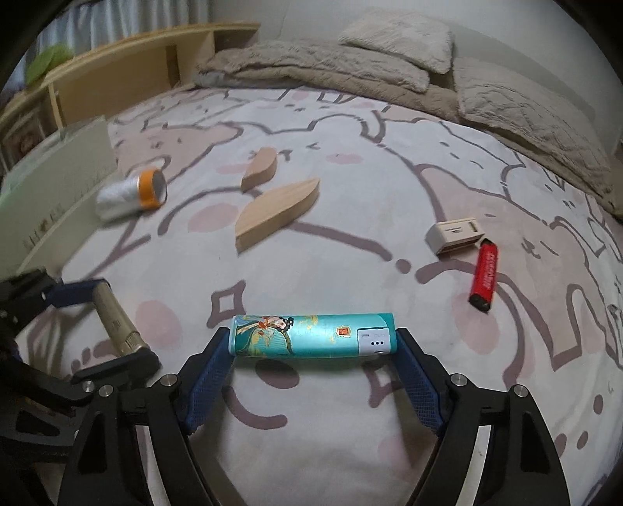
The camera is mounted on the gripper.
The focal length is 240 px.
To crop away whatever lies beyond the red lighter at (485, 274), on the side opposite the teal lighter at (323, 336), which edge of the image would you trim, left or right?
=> right
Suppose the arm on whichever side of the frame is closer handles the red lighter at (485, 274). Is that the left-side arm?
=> no
